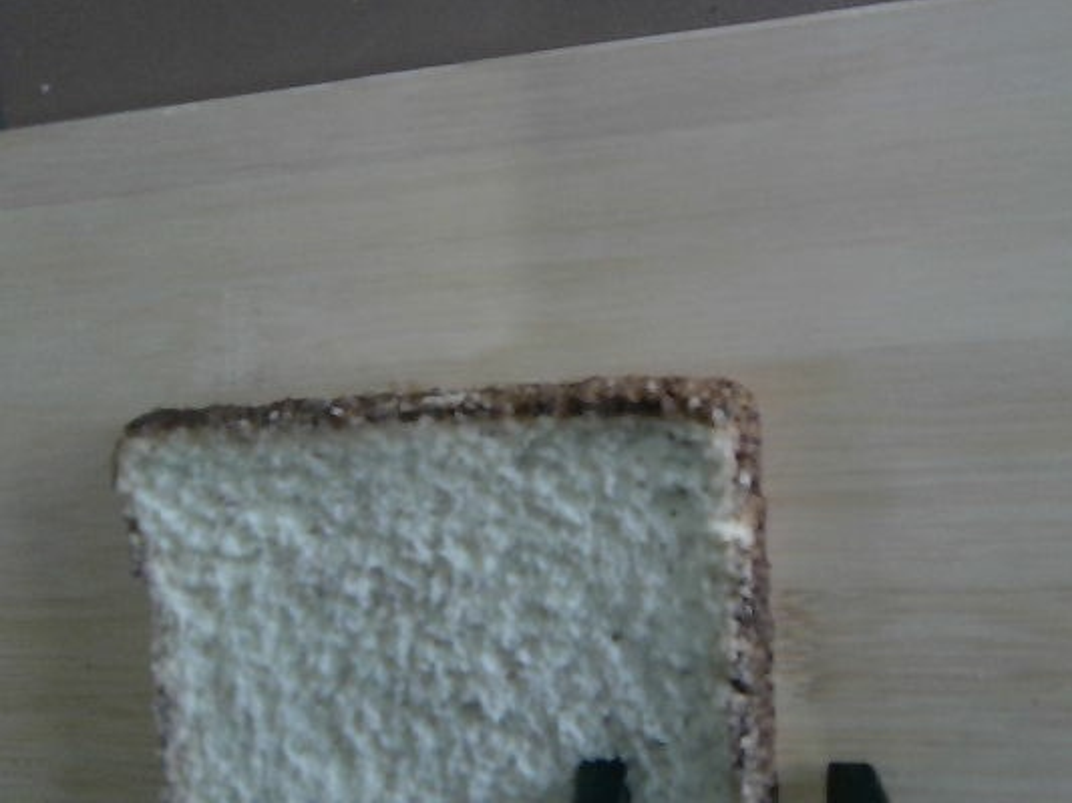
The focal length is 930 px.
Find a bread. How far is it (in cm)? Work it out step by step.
Location: (423, 604)
Opposite edges: (150, 603), (770, 587)
Size in pixels = √((770 - 150)² + (603 - 587)²) = 620 px
Actual size ≈ 10.3 cm
Depth = focal length · actual size / size in pixels = 930 · 10.3 / 620 = 15.4 cm
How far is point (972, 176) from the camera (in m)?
0.15
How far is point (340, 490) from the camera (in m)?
0.15
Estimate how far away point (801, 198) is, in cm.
15.2
